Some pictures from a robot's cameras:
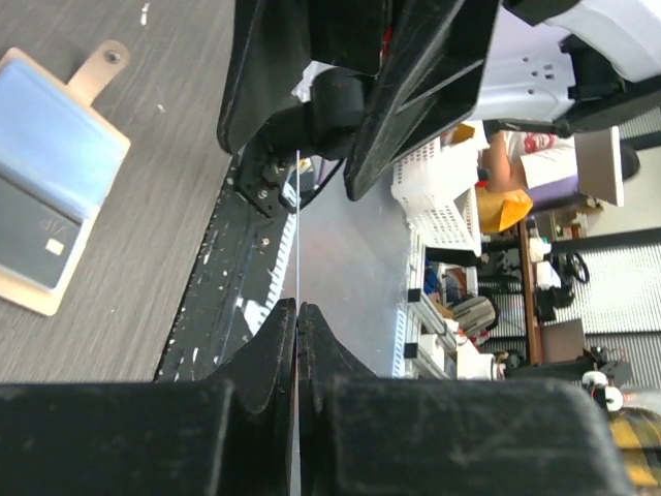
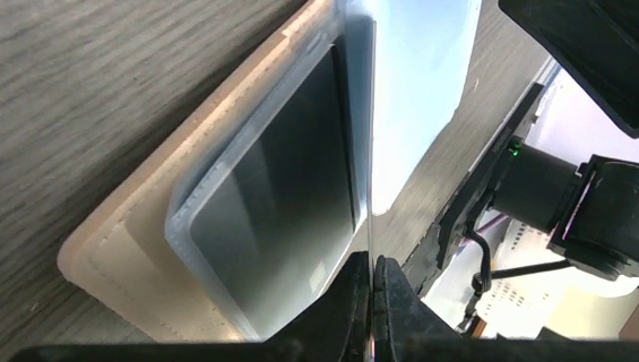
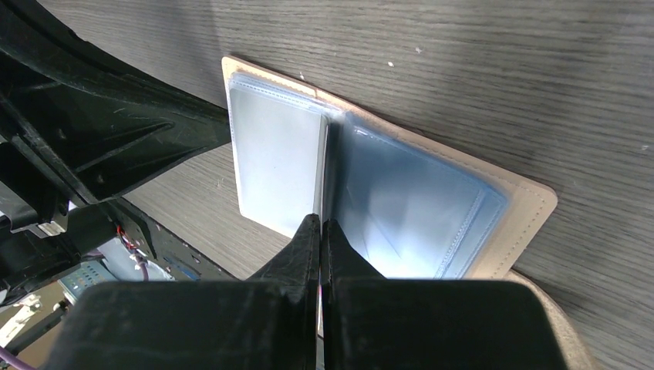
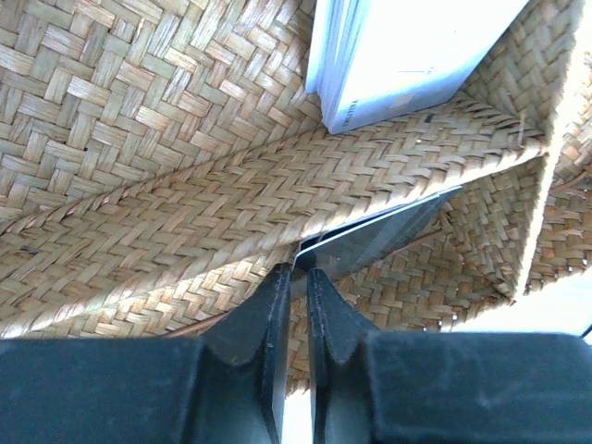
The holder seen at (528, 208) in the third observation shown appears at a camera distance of 117 mm.
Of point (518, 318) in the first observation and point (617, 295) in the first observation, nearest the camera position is point (518, 318) in the first observation.
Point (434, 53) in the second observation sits 167 mm from the camera.
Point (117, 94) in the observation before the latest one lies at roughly 143 mm from the camera.
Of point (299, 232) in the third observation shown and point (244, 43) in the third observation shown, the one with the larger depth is point (244, 43) in the third observation shown.
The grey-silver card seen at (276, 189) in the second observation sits 124 mm from the camera.
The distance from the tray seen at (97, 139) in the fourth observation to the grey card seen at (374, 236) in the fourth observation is 132 mm.
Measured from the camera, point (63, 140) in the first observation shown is 314 mm away.
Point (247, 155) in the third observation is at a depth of 189 mm.
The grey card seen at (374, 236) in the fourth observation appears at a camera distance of 204 mm.
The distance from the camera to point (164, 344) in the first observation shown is 376 mm.
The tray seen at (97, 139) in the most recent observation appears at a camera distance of 146 mm.
